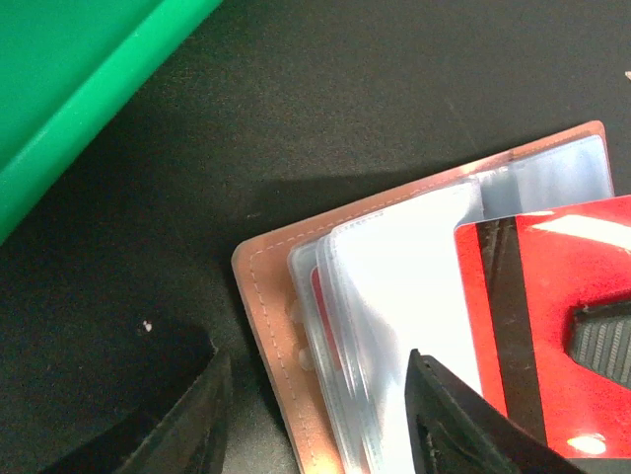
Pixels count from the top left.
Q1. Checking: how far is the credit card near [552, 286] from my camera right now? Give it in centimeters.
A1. approx. 11.2 centimeters

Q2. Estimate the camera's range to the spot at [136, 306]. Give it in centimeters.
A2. approx. 8.9 centimeters

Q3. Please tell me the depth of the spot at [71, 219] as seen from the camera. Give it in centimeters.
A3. approx. 8.3 centimeters

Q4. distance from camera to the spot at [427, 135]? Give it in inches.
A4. approx. 4.8 inches

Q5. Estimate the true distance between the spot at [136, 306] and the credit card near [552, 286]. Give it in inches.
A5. approx. 4.4 inches

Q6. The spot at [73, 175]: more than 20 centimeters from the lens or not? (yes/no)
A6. no

